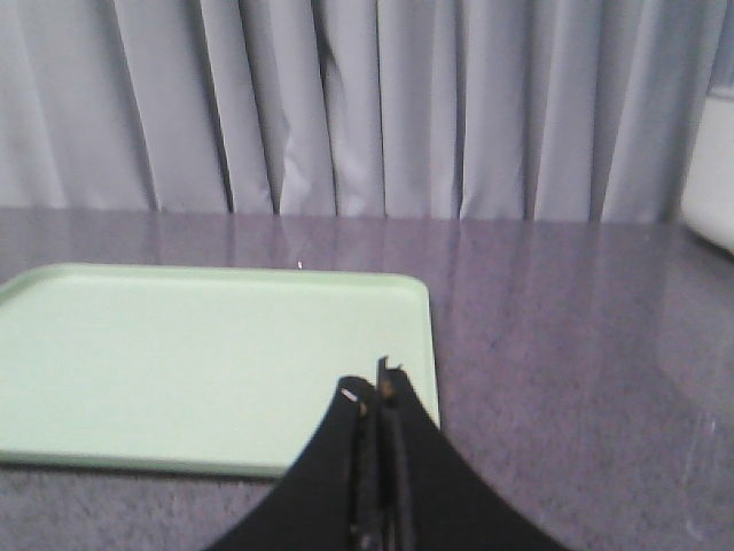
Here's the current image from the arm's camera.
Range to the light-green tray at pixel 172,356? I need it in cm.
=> 41.1 centimetres
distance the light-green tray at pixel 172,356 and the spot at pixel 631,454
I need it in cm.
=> 30.5 centimetres
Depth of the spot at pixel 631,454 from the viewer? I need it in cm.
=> 31.9 centimetres
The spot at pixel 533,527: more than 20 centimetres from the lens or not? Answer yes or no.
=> No
